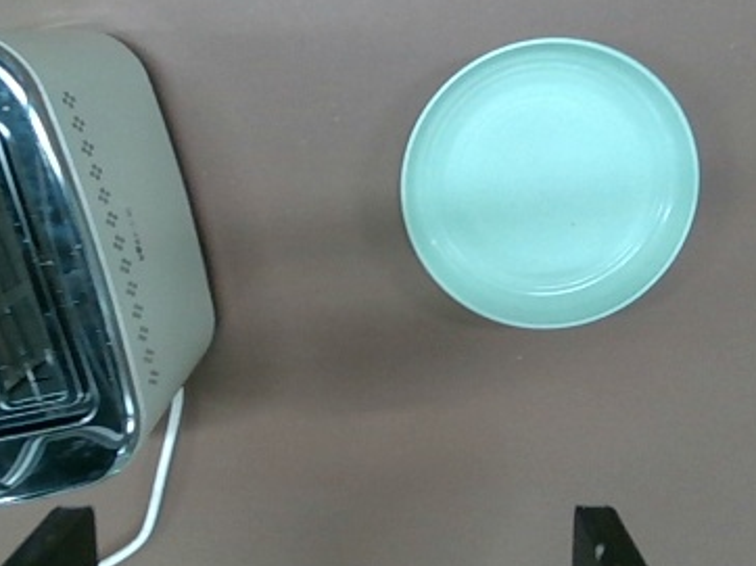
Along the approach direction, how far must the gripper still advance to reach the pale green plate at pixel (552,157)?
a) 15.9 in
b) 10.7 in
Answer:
a
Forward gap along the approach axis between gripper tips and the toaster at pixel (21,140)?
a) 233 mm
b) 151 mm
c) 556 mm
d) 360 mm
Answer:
a
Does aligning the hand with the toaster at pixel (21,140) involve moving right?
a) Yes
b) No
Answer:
b
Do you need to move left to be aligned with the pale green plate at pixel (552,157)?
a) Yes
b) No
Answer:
b
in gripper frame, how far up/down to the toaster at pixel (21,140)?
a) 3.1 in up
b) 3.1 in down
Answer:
a
